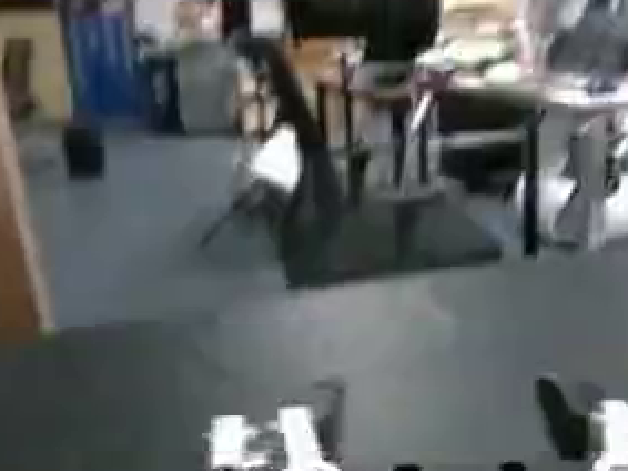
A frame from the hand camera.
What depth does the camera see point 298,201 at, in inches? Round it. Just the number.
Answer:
76
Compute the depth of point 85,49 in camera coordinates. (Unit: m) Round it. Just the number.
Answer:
6.56
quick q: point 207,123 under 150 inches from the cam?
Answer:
nope
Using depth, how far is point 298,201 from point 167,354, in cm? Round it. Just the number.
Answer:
138
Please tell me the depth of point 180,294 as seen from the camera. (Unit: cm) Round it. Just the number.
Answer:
298
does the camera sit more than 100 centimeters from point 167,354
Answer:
nope
